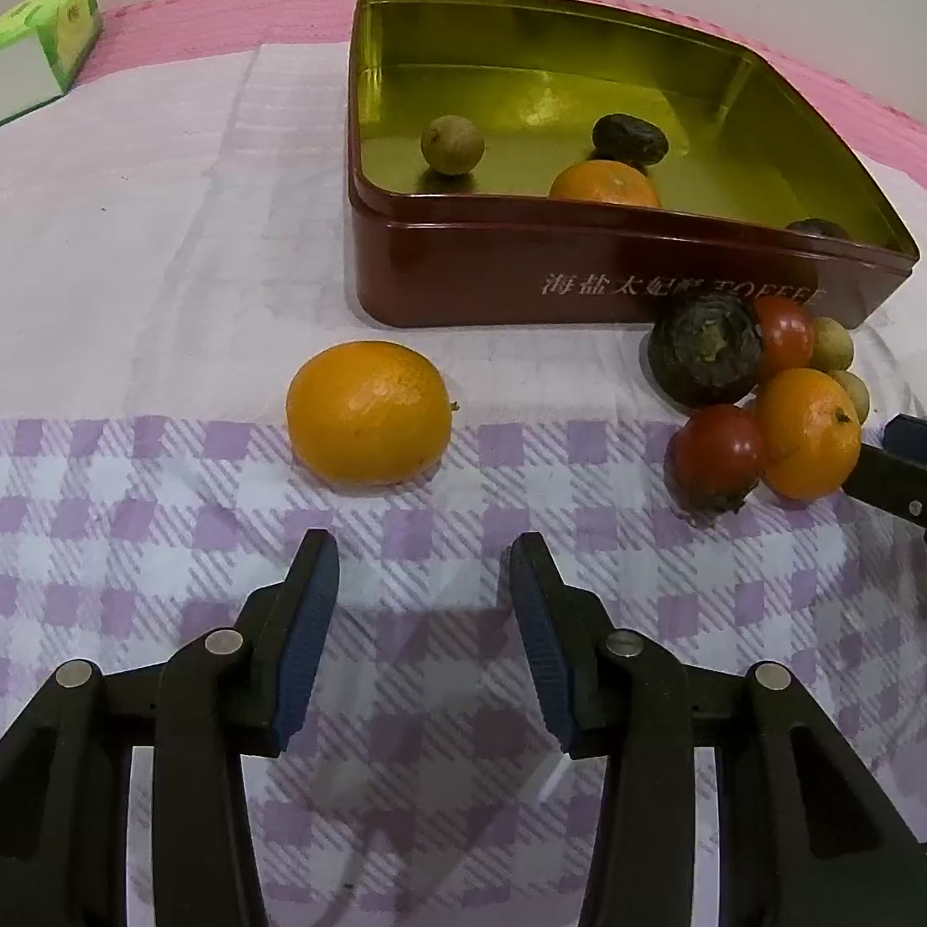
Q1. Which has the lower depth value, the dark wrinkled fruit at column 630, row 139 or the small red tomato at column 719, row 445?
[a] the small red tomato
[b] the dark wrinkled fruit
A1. a

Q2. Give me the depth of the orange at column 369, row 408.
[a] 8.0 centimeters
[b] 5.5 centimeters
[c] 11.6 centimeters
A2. c

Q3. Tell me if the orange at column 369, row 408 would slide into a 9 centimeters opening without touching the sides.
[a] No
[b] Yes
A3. b

